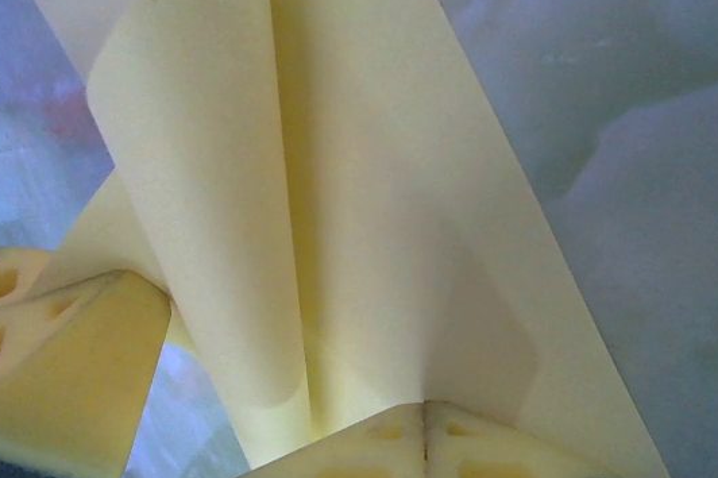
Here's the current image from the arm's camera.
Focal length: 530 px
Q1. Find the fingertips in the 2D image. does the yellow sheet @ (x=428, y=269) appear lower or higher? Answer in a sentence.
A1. The yellow sheet @ (x=428, y=269) is higher in the 2D image.

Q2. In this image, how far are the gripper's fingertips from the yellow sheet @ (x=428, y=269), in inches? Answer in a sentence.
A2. Measured from the fingertips, the yellow sheet @ (x=428, y=269) is 1.3 inches away.

